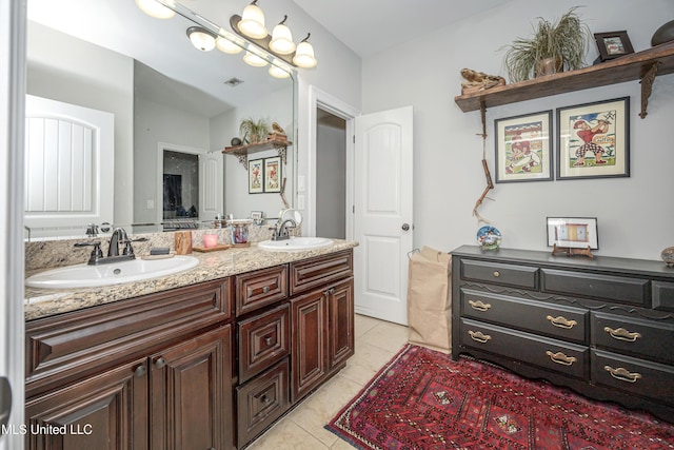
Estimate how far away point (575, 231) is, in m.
2.039
